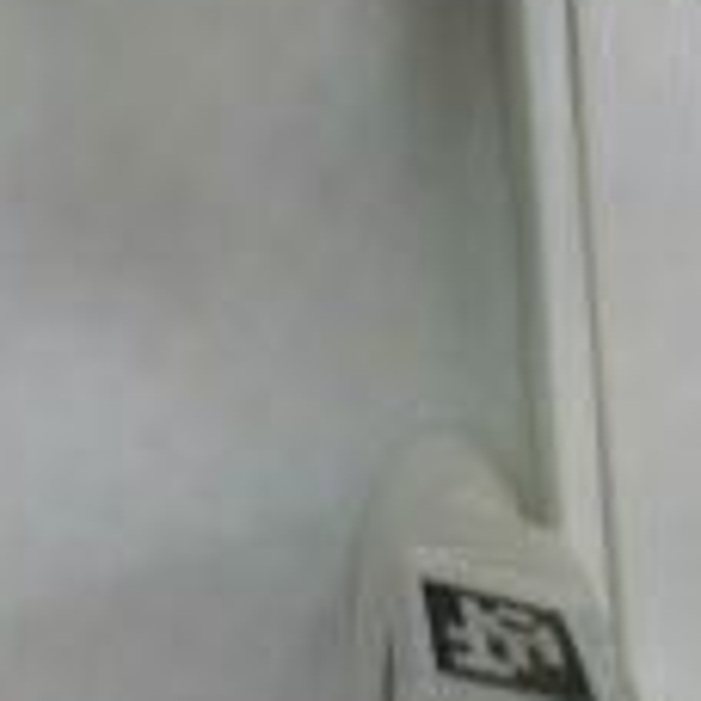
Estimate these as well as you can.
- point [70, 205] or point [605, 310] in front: Point [605, 310]
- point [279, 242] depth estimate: 0.178 m
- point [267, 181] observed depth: 0.177 m
